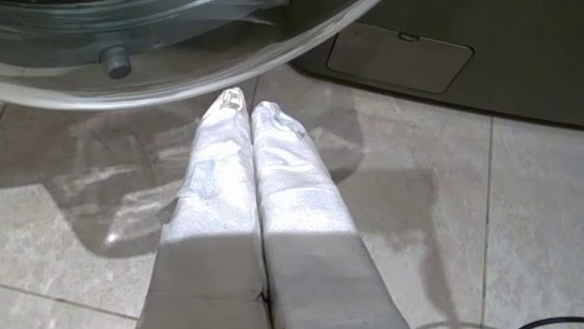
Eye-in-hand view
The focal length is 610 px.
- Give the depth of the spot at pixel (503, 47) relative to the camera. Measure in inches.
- 30.0in.
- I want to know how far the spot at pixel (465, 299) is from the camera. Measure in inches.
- 31.5in.
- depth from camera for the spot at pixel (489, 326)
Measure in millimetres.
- 791mm.
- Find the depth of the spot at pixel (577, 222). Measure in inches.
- 34.1in.
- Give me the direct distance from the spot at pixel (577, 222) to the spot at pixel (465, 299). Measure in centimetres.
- 19.5cm.
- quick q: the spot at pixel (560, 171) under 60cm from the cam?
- No.
